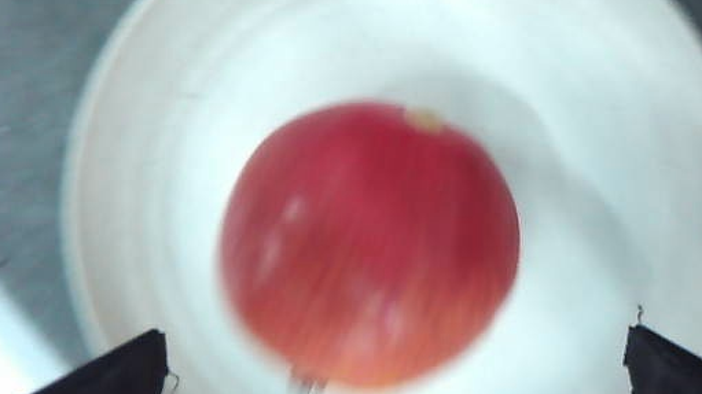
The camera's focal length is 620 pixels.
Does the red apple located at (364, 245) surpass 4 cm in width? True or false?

True.

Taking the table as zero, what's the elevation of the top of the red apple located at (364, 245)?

7.3 cm.

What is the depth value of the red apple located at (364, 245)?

12.9 cm.

